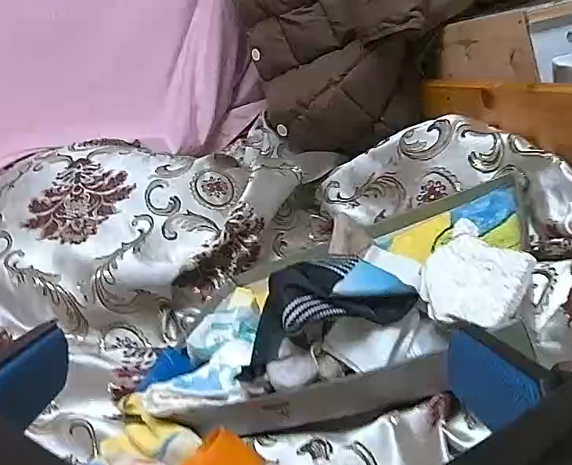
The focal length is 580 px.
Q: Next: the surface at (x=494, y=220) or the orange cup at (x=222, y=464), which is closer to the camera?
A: the orange cup at (x=222, y=464)
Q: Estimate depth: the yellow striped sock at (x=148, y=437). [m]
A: It's roughly 0.458 m from the lens.
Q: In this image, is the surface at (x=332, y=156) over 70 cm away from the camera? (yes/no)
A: yes
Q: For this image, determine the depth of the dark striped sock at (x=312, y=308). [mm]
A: It's 419 mm away.
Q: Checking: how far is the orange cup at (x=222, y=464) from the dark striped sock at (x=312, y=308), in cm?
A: They're about 13.1 cm apart.
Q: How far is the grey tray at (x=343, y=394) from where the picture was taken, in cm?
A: I'd estimate 39.3 cm.
